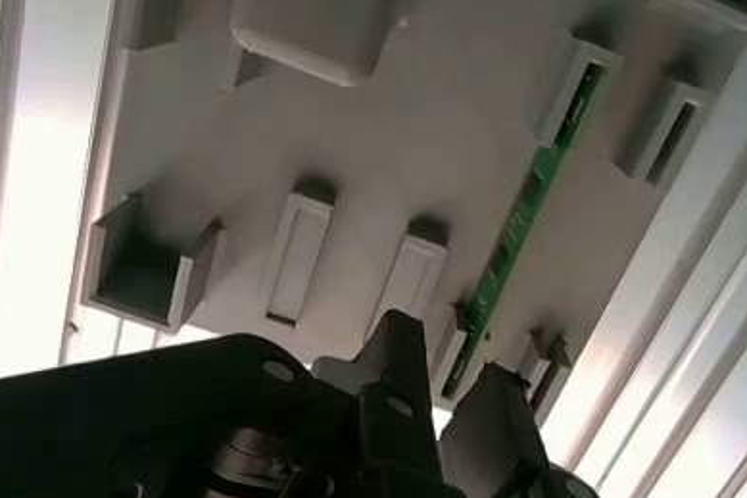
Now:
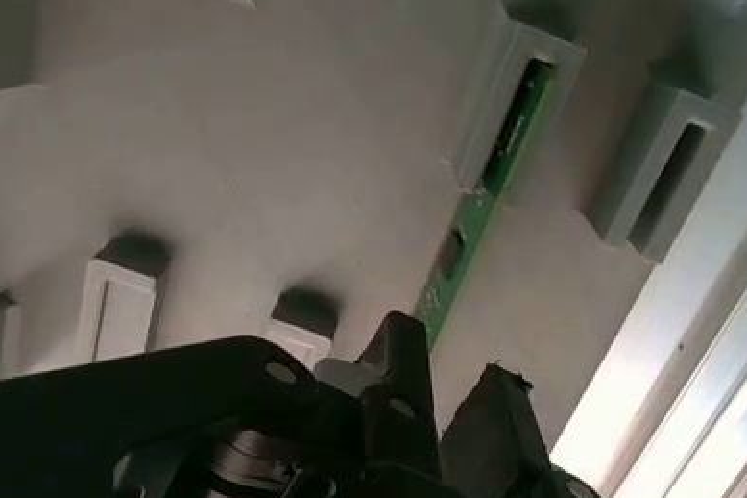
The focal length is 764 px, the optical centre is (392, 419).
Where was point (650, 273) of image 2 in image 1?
[660, 203]
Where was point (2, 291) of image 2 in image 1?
[215, 218]
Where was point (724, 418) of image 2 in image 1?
[711, 312]
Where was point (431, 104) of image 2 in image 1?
[519, 91]
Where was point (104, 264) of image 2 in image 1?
[298, 196]
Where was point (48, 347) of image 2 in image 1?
[243, 259]
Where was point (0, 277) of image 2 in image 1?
[215, 208]
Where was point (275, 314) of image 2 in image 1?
[408, 233]
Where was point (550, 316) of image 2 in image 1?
[592, 236]
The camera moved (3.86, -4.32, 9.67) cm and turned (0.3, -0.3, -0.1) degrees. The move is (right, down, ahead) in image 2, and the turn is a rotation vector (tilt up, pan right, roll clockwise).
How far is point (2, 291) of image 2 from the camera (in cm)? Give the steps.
Same point in image 1: (215, 218)
Lens distortion: small
Without the rotation = (215, 218) rotated by (-0.3, 0.3, 0.1) degrees = (220, 222)
Disparity in x = 220 - 2 = 218 px
Pixels from centre = 220 - 392 = -172 px
Depth = (focal length * move right - pixels from centre * move ahead) / disparity = (764 * 3.86 - (-172) * 9.67) / 218 = (2949.04 - (-1663.24)) / 218 = 4612.28 / 218 = 21.2 cm
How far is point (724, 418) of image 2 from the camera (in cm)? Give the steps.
Same point in image 1: (711, 312)
Lens distortion: small
Without the rotation = (711, 312) rotated by (-0.3, 0.3, 0.1) degrees = (716, 316)
Disparity in y = 316 - 418 = -102 px
Pixels from centre = 316 - 419 = -103 px
Depth = (focal length * move down - pixels from centre * move ahead) / disparity = (764 * (-4.32) - (-103) * 9.67) / (-102) = (-3300.48 - (-996.01)) / (-102) = -2304.47 / (-102) = 22.6 cm
